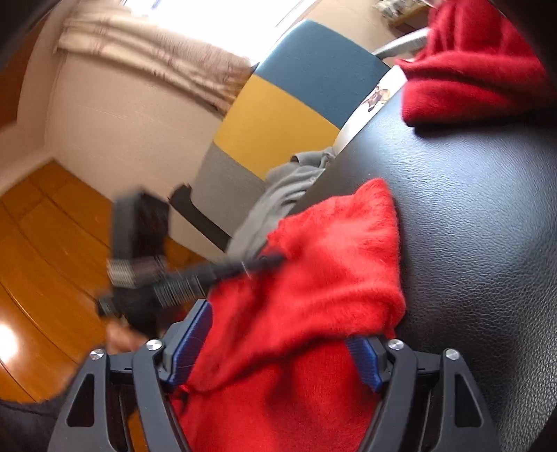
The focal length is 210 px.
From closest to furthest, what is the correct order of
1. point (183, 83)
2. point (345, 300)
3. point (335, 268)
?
point (345, 300), point (335, 268), point (183, 83)

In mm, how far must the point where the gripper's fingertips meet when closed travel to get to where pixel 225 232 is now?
1071

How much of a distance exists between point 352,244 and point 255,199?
0.904m

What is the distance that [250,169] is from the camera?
3.026 feet

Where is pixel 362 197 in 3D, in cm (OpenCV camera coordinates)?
(7.1, -3.6, 16.2)

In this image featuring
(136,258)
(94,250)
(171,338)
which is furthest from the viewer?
(94,250)

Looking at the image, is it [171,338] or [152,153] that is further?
[152,153]

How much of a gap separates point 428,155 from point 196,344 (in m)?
0.221

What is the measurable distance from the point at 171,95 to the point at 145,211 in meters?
1.208

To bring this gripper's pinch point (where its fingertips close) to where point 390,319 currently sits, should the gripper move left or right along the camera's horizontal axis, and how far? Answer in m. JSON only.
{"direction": "right", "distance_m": 0.057}

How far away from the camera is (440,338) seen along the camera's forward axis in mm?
76

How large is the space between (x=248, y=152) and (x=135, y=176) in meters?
0.956

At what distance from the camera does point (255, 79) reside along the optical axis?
0.712 metres

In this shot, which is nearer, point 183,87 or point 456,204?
point 456,204

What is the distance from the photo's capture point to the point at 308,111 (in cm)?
72.2

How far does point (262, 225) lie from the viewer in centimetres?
76.8

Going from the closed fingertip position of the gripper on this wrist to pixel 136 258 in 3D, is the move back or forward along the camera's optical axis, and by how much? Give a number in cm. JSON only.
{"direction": "forward", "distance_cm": 2.3}

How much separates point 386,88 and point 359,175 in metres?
0.468

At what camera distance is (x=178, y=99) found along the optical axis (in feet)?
3.090

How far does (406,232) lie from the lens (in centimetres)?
13.8

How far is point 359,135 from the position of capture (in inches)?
11.82

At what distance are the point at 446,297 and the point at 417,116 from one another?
17.4cm

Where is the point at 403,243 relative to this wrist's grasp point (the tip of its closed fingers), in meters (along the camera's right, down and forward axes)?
(0.093, -0.035, 0.006)

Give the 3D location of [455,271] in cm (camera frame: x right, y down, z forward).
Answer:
(10.1, 1.7, 8.7)

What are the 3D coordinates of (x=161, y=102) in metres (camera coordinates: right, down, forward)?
(-0.684, -0.834, 0.941)

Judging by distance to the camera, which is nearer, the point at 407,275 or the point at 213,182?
the point at 407,275

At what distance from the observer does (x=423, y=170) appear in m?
0.144
